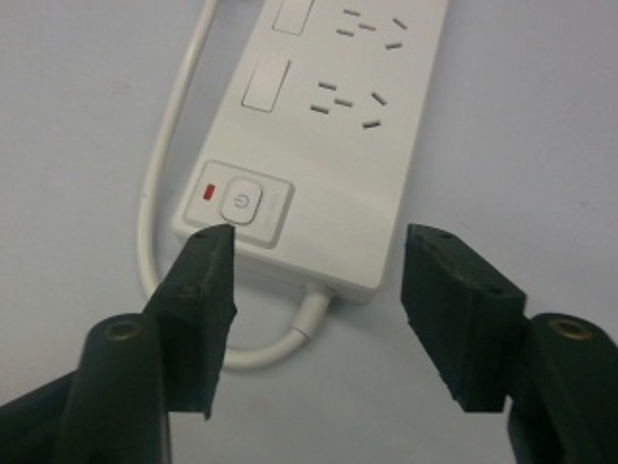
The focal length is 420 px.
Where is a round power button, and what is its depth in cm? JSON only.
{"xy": [242, 202], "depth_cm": 16.3}
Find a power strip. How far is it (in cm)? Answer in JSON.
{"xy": [337, 124], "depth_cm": 17.8}
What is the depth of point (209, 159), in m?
0.170
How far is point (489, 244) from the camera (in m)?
0.186
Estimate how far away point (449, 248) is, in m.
0.088
